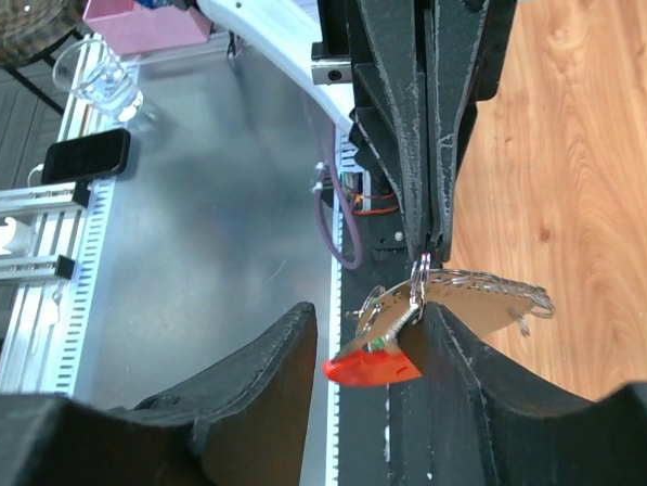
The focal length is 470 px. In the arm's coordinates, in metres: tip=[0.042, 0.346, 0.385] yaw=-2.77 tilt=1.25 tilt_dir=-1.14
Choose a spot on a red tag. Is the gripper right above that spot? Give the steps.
Red tag: pixel (379, 371)
Going straight down, the gripper lands at: (374, 337)
Error right in the picture ~ -0.002 m
Error up in the picture ~ -0.010 m
Picture right, in the arm's axes = (cos(yaw), sin(yaw)) = (cos(-2.77), sin(-2.77)) = (-0.932, -0.363)
Picture up, in the arm's axes = (-sin(yaw), cos(yaw)) = (0.363, -0.932)
Move = error right * picture right + error up * picture up = -0.002 * (-0.932, -0.363) + (-0.010) * (0.363, -0.932) = (-0.002, 0.010) m
Goal = tip + move = (0.042, 0.346) + (-0.002, 0.010) = (0.040, 0.356) m
Distance to move = sqrt((-0.002)**2 + 0.010**2) = 0.010 m
Lined up (within 0.02 m)? 0.010 < 0.02, so yes
